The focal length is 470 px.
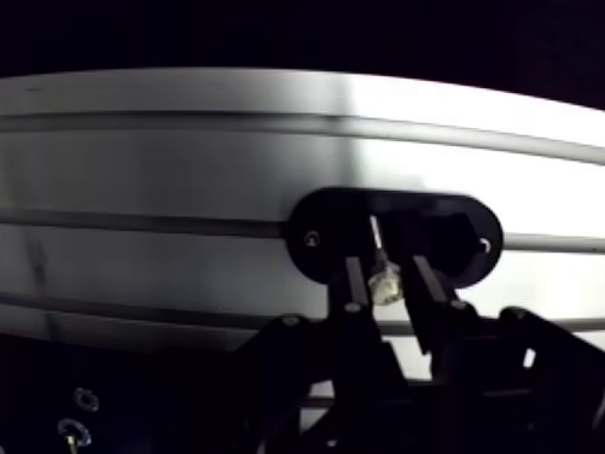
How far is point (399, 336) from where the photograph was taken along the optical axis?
23.5cm

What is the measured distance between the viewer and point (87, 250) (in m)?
0.218

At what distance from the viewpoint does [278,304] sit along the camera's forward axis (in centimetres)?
22.7

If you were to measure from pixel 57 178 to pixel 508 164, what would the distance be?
222 mm

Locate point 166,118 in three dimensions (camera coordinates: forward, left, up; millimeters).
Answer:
(203, 63, 50)

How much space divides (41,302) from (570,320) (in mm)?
305

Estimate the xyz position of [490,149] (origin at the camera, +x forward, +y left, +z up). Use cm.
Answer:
(20.6, -9.0, 3.7)

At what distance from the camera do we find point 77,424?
243mm

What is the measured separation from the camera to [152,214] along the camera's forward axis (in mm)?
213

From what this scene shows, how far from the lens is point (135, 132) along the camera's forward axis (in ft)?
0.662

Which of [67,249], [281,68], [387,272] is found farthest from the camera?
[67,249]

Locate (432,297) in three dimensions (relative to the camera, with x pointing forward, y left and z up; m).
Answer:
(0.145, -0.042, -0.023)

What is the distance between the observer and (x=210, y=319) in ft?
0.767

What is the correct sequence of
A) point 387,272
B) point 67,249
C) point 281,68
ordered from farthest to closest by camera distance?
point 67,249 → point 281,68 → point 387,272

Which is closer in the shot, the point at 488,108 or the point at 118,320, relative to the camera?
the point at 488,108

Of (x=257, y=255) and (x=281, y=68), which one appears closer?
(x=281, y=68)

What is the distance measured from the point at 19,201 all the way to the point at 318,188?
0.509ft

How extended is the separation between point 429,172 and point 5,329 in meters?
0.254

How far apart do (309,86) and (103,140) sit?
10.0 cm

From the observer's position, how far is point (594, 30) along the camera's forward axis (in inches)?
7.36

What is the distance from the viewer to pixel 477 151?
20.5 cm

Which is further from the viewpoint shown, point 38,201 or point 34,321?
point 34,321

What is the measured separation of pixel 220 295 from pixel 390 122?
116 mm
